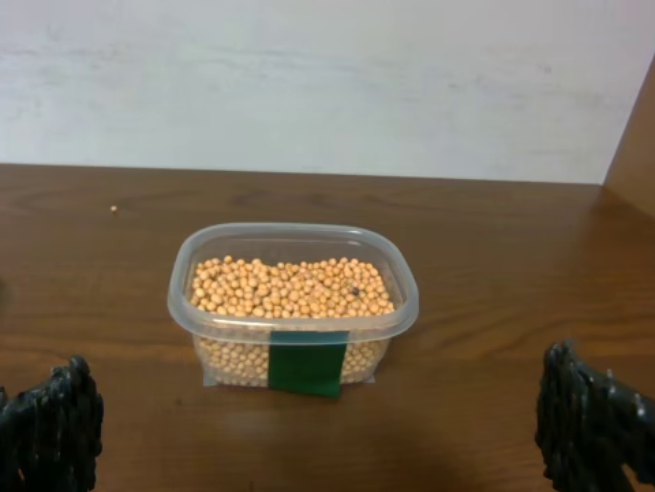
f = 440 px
From the end effector fingertips to the green label near (306, 372) it is 18.7cm.
The lateral correction needed for the beans near (292, 286) is to the left.
The depth at the beans near (292, 286) is 30.9cm.
